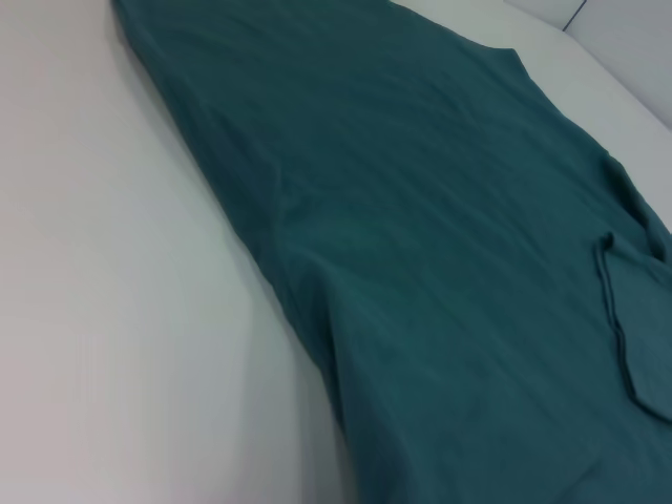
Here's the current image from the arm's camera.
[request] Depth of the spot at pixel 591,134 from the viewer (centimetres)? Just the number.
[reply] 76.8
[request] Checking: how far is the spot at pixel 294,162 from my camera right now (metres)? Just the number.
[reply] 0.372
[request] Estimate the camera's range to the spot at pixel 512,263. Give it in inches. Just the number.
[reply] 16.3
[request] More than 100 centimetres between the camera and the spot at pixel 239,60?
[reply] No
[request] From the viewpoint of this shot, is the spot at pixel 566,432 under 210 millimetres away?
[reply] No
